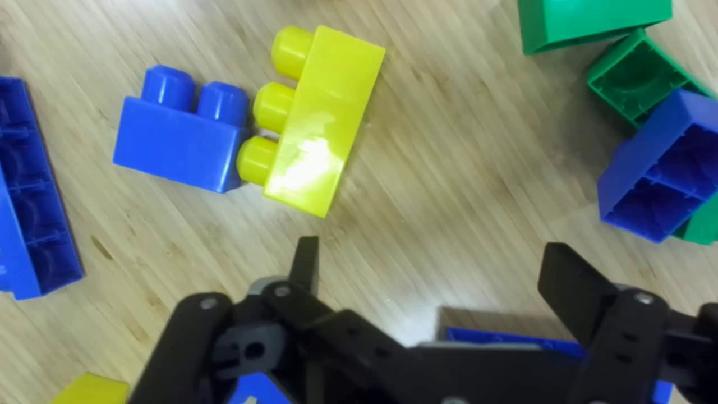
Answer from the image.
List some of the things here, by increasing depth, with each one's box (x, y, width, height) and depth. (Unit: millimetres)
- blue toy block: [597, 89, 121, 154]; 194 mm
- blue toy block: [113, 66, 136, 127]; 221 mm
- yellow toy block: [237, 26, 148, 191]; 222 mm
- green toy block: [588, 29, 126, 99]; 226 mm
- blue toy block: [0, 77, 83, 223]; 244 mm

